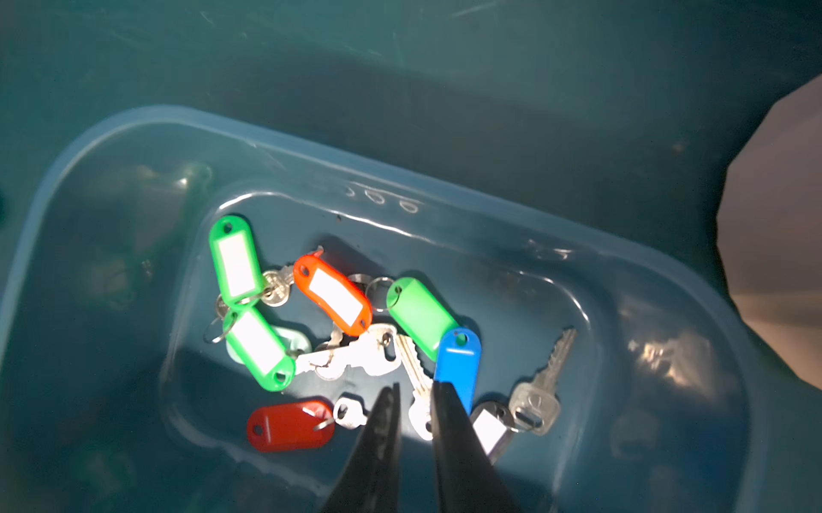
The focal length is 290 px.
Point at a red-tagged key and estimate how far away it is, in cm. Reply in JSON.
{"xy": [292, 426], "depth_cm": 15.3}
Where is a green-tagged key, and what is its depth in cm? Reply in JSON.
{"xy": [418, 312], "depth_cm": 14.8}
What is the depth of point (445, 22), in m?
0.158
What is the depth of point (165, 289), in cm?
15.1
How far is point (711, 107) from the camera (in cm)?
14.9
